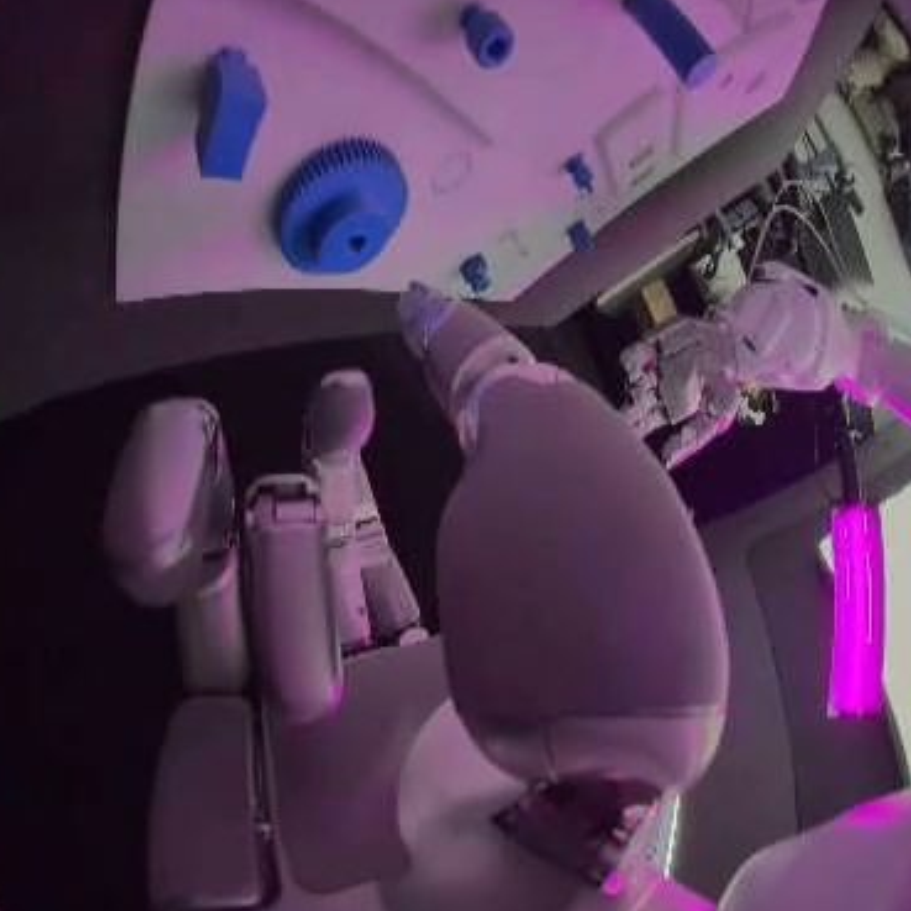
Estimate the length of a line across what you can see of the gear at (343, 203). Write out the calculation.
Actual size ≈ 5.8 cm
Edge pixels: (286, 261), (391, 156)
Size in pixels = √((391 − 286)² + (261 − 156)²) = 148 px
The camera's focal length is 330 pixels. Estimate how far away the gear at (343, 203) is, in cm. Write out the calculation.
Distance = focal length × actual size / size in pixels = 330 × 5.8 / 148 = 12.9 cm
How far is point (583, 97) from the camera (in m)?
0.13
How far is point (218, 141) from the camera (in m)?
0.06
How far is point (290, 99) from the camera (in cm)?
8.1
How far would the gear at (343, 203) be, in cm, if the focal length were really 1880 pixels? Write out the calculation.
Distance = focal length × actual size / size in pixels = 1880 × 5.8 / 148 = 73.7 cm
